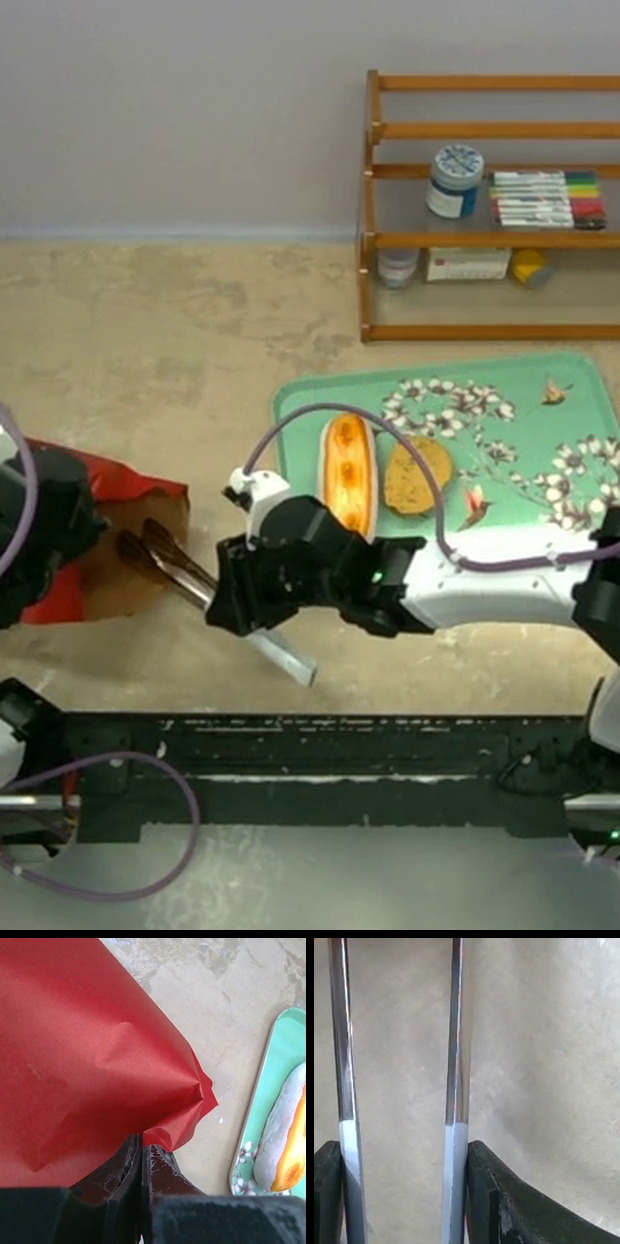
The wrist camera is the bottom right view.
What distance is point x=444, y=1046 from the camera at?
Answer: 20.2 centimeters
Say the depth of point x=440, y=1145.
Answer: 20.7 centimeters
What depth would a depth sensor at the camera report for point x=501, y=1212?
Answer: 9.2 centimeters
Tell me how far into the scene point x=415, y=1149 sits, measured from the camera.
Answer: 21.2 centimeters
